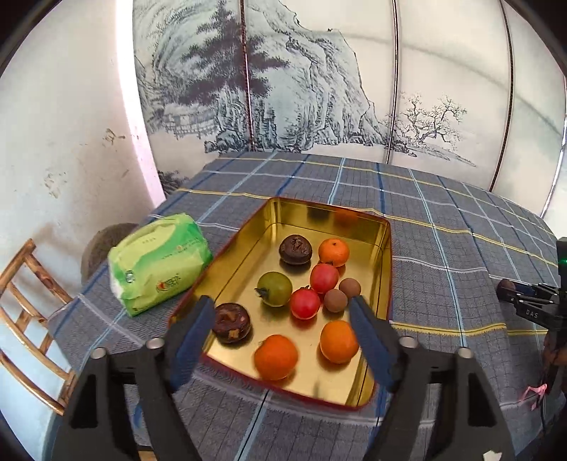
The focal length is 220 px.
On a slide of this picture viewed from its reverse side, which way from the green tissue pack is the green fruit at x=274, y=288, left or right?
left
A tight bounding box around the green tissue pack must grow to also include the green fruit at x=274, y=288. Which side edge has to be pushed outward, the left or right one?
right
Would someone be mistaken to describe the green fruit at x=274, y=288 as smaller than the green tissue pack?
no
